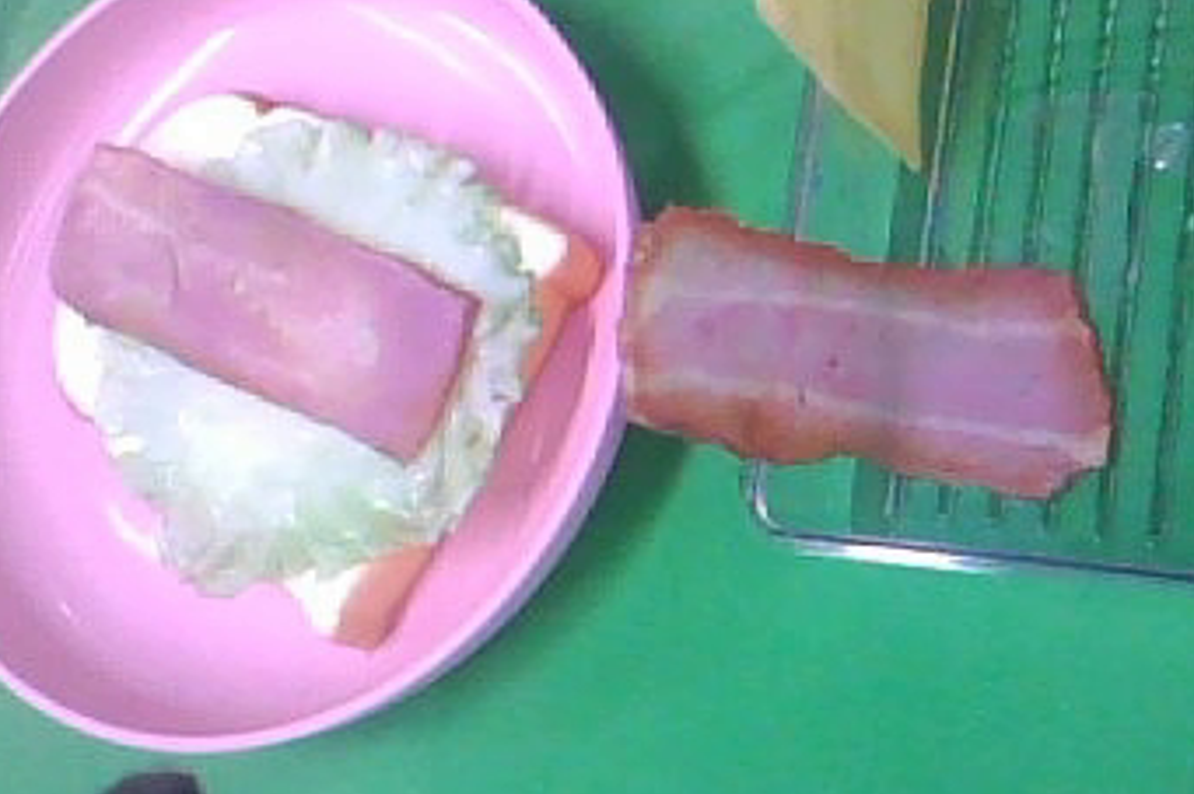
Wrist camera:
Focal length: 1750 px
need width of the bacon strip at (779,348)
~1.6 in
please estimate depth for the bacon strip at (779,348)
~13.3 in
